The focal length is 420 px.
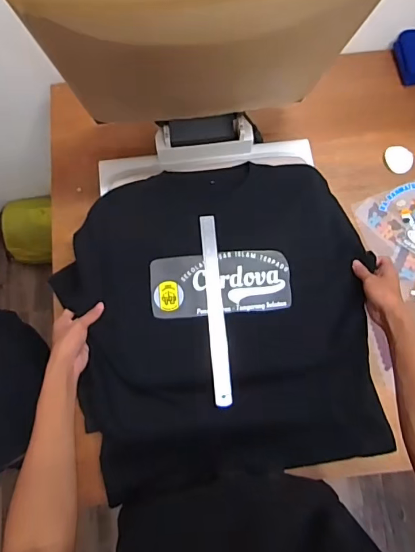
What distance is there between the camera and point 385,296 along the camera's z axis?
663 mm

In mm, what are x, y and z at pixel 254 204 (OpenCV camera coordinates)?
(85, -130, 772)

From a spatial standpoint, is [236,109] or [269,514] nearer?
[269,514]

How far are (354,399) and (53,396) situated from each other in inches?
19.31

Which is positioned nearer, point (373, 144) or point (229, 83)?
point (229, 83)

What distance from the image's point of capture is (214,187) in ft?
2.552

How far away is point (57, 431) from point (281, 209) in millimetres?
514

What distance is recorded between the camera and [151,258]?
29.84 inches

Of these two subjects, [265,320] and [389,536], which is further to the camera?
[389,536]

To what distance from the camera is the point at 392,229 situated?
0.886 metres

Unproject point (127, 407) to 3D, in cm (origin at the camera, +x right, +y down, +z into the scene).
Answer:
(-13.9, 23.0, 74.0)

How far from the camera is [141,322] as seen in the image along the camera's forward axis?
756 mm

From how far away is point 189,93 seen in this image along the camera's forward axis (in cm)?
71.7

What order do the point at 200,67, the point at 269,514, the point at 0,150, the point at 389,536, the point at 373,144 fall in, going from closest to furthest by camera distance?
the point at 269,514 < the point at 200,67 < the point at 373,144 < the point at 389,536 < the point at 0,150

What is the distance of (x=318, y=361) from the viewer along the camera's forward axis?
737 mm

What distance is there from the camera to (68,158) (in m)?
0.904

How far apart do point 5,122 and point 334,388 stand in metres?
1.727

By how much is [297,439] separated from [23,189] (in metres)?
1.667

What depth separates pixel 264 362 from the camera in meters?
0.763

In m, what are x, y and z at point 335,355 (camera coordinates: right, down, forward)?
(0.219, 0.136, 0.730)

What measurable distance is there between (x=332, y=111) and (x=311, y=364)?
1.842 feet

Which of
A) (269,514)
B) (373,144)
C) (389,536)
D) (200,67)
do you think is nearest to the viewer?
(269,514)

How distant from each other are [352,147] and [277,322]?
0.452m
